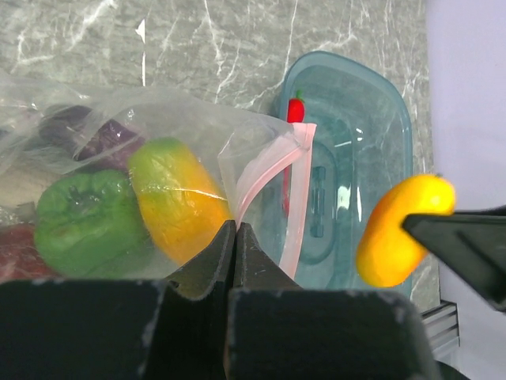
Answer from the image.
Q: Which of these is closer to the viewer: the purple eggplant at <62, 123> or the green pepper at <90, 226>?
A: the green pepper
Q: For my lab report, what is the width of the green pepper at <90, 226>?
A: 8.7 cm
